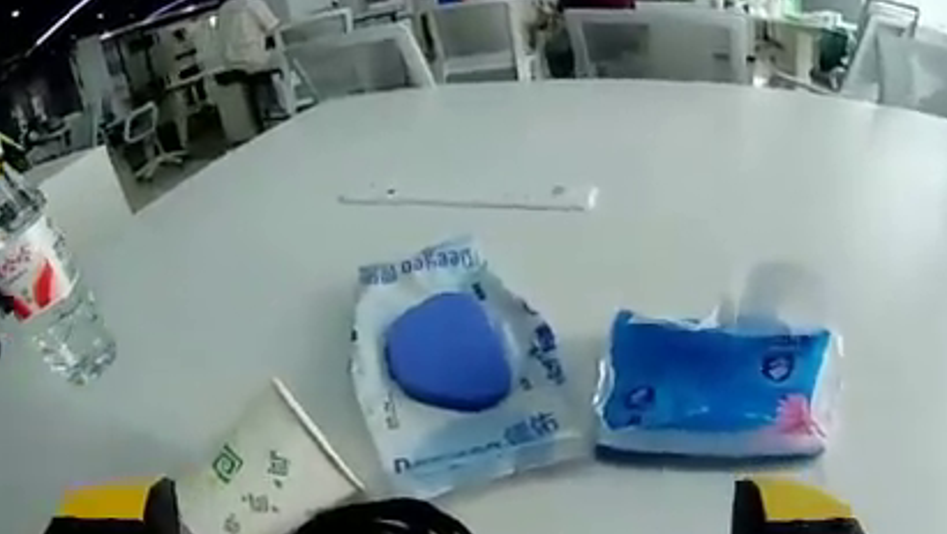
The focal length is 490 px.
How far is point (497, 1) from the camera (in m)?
2.231
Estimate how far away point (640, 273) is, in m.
0.379
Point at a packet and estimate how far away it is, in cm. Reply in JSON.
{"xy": [467, 445], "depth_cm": 25.7}
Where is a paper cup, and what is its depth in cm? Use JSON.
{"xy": [259, 479], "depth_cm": 20.6}
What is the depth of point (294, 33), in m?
2.648
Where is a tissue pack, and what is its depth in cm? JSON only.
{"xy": [714, 382], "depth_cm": 23.5}
